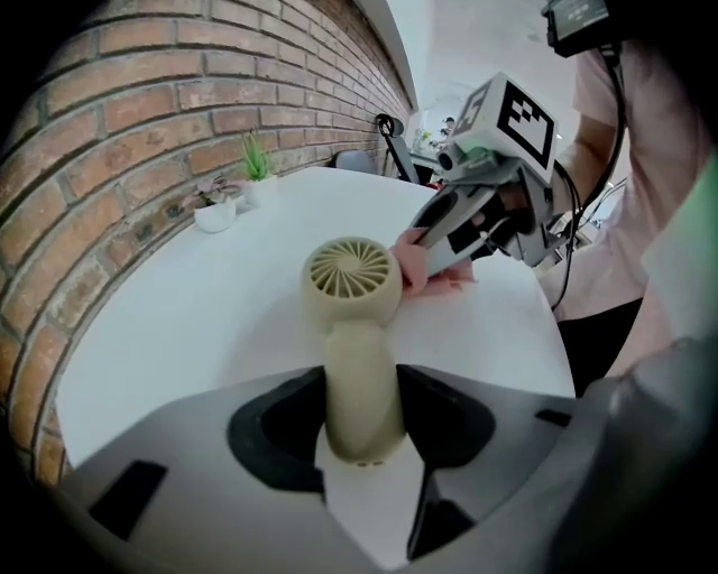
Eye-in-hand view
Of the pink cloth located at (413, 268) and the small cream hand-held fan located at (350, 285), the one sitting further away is the pink cloth.
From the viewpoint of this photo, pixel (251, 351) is 4 in away.
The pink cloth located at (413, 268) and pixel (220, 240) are 10 in apart.
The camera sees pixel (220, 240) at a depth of 7 in.
